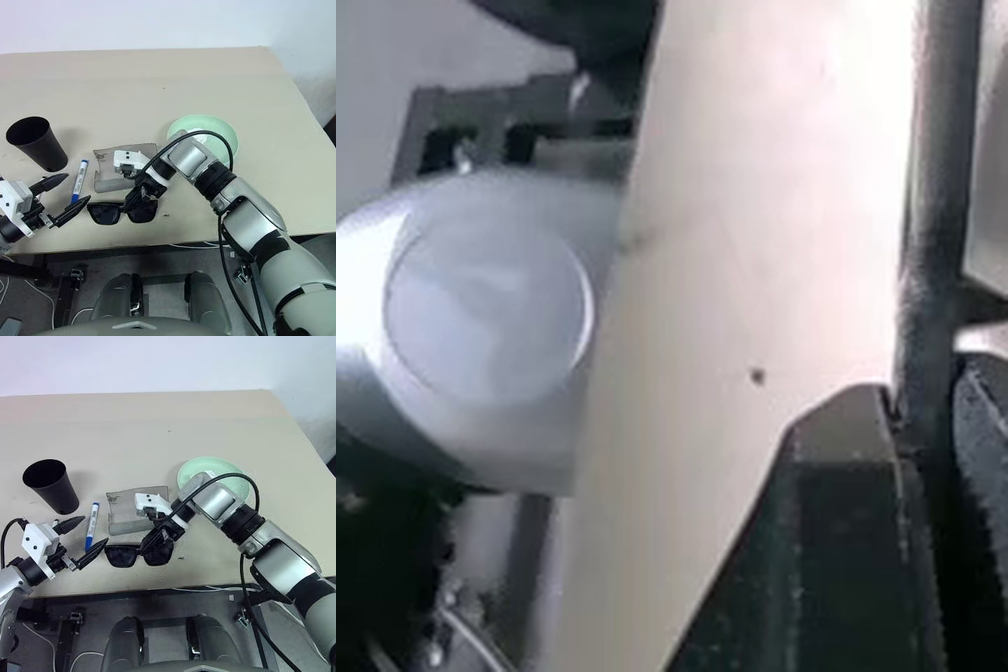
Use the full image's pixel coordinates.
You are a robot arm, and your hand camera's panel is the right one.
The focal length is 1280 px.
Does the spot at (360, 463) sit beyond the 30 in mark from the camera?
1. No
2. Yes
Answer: 1
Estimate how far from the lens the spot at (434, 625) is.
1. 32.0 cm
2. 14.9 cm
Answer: 1
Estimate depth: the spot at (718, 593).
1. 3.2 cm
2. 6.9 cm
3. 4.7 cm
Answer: 2
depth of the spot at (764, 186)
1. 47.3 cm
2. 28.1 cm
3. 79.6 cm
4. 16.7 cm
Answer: 4
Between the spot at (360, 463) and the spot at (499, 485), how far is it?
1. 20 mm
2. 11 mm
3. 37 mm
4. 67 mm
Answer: 3
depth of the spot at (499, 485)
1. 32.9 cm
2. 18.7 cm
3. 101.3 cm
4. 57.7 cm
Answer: 1
